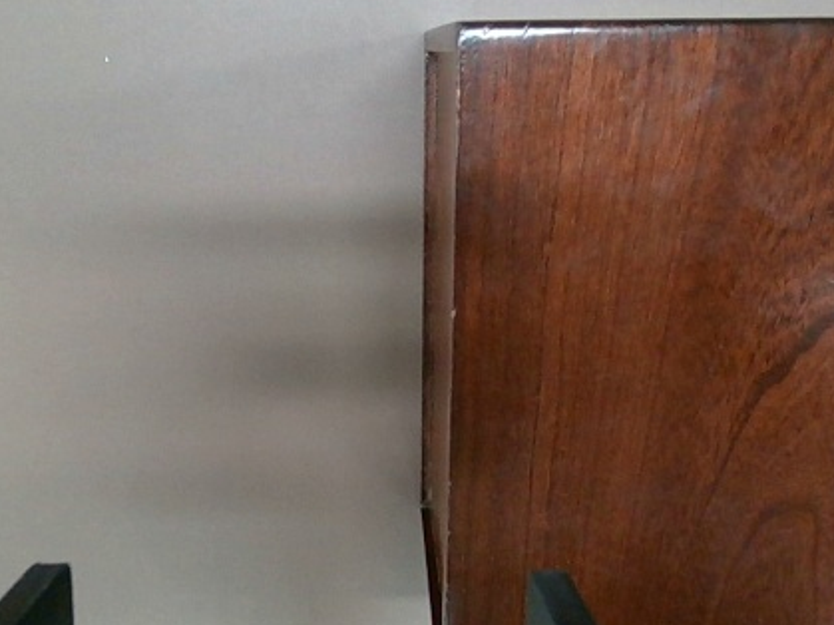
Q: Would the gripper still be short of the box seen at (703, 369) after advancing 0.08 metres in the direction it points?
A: Yes.
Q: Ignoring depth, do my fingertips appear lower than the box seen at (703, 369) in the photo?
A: Yes.
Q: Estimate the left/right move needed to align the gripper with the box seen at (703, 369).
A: Right: 0.156 metres.
